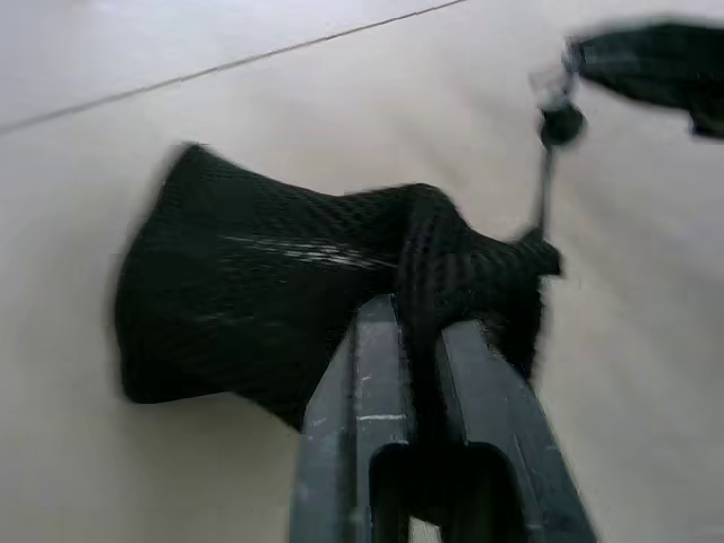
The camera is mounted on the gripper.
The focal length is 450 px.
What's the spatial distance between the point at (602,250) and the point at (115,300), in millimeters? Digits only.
219
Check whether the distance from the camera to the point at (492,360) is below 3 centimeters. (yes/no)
No.
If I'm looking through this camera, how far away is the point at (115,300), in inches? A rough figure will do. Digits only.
5
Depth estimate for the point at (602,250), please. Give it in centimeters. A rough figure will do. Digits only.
23
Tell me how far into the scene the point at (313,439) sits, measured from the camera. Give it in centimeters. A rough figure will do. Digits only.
6
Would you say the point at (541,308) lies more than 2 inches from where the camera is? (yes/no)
Yes.
